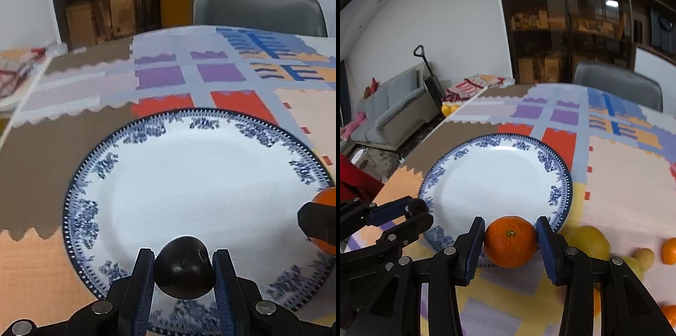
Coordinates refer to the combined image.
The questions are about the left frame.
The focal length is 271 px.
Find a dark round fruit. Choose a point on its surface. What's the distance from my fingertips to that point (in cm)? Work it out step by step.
Where the fingertips would meet: pixel (182, 259), depth ≈ 13.1 cm
Dark round fruit: pixel (184, 272), depth ≈ 10.5 cm
Forward = object depth - fingertip depth = 10.5 - 13.1 = -2.6 cm
Right of the fingertips ≈ 0.1 cm
Down from the fingertips ≈ -0.2 cm
Straight-line distance = sqrt(forward^2 + right^2 + down^2) = sqrt((-2.6)^2 + 0.1^2 + (-0.2)^2) = 2.6 cm
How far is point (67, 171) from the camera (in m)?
0.24
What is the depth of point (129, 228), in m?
0.19
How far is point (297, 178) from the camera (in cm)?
21.6
